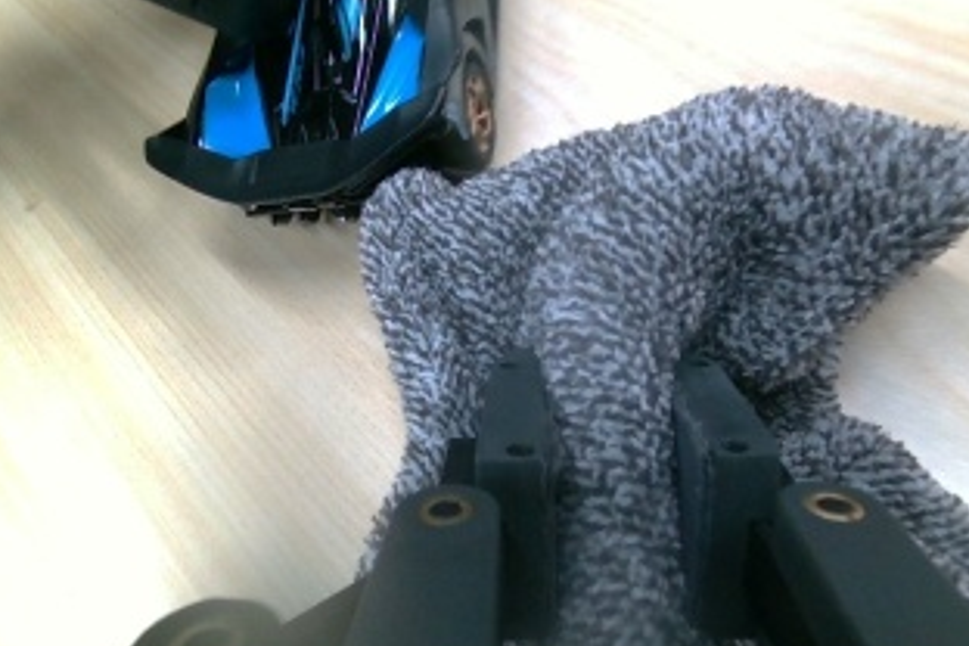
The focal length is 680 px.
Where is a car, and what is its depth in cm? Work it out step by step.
Location: (346, 85)
Edges: (191, 107), (492, 107)
Span in pixels = 492 - 191 = 301 px
Physical span ≈ 6.6 cm
Distance from the camera = focal length · physical span / span in pixels = 680 · 6.6 / 301 = 14.9 cm
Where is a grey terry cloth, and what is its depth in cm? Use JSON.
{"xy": [712, 231], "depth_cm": 9.0}
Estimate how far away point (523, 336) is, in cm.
9.1
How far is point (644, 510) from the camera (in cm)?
7.6
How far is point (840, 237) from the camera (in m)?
0.090
